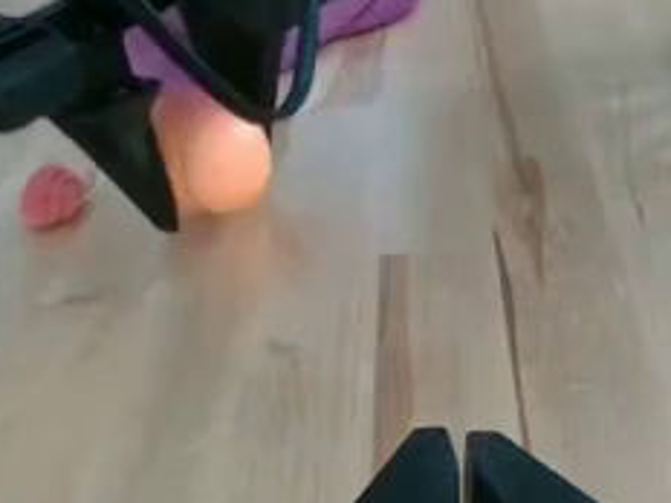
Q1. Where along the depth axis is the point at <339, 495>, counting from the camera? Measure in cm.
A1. 26.2 cm

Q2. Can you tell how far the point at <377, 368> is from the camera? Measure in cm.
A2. 30.3 cm

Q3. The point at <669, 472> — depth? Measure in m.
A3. 0.250 m

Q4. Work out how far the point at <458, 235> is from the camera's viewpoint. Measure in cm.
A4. 35.9 cm

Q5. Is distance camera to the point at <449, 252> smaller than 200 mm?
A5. no

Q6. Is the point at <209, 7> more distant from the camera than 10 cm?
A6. yes

